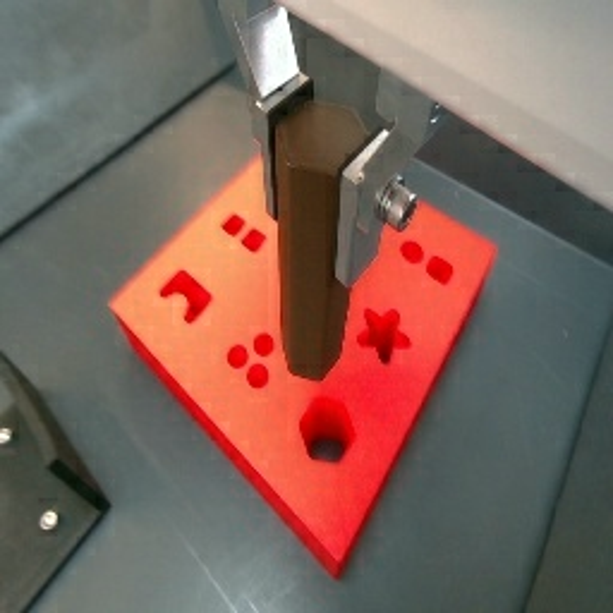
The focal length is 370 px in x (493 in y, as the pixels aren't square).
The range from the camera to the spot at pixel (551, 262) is 36.5 cm.
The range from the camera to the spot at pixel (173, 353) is 27.7 cm.
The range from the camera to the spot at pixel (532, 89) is 6.1 cm.
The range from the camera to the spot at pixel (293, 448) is 23.9 cm.
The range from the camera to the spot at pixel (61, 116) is 44.9 cm.
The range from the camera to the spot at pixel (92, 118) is 46.6 cm.
